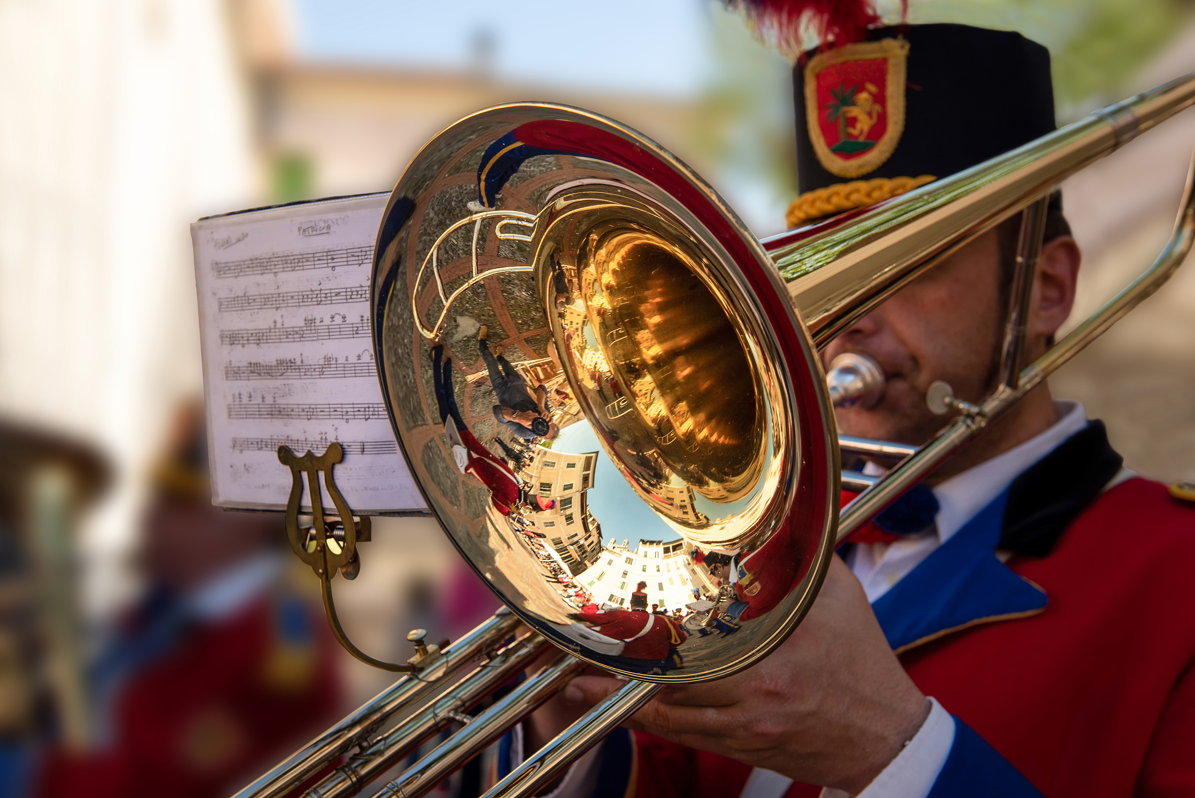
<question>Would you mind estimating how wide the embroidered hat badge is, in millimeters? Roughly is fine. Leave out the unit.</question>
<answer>59</answer>
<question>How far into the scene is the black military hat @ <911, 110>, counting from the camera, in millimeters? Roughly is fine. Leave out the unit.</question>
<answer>607</answer>
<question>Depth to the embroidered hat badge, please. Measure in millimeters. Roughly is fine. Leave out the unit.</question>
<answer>614</answer>
